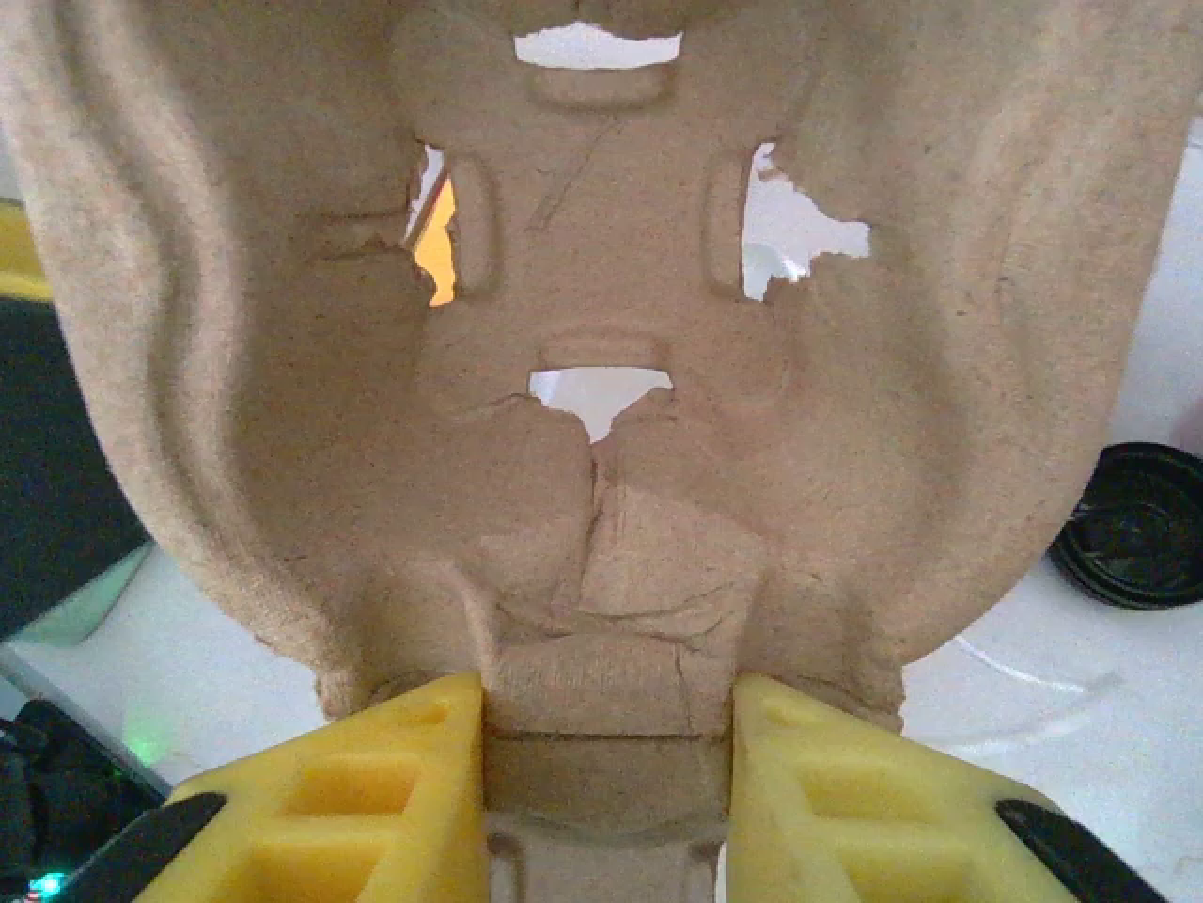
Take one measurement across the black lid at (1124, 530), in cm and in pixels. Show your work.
True span ~ 9.0 cm
Endpoints: (1124, 443), (1124, 608)
Span in pixels = 608 - 443 = 165 px
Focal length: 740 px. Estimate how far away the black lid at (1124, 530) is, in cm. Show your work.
Distance = focal length * true span / span in pixels = 740 * 9.0 / 165 = 40.4 cm
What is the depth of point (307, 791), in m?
0.068
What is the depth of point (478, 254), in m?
0.111
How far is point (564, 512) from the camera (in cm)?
9.8
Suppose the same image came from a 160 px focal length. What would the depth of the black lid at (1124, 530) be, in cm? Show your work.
Distance = focal length * true span / span in pixels = 160 * 9.0 / 165 = 8.7 cm
